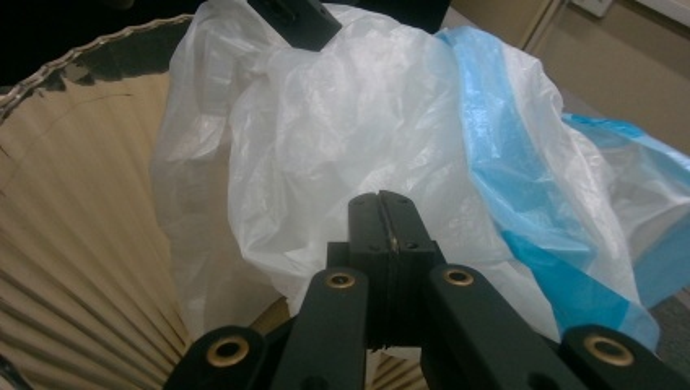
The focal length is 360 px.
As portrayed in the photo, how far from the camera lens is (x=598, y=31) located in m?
1.291

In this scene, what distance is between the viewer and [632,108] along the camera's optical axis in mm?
1276

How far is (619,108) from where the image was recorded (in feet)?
4.304

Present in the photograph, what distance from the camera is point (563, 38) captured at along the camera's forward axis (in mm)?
1394

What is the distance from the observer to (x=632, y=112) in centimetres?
128.1

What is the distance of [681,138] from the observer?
1191mm

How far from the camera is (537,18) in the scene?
143.1cm

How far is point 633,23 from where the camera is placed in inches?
47.23

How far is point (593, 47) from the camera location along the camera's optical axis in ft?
4.331

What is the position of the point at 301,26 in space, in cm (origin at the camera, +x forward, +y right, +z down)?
(15.3, -1.8, -7.3)
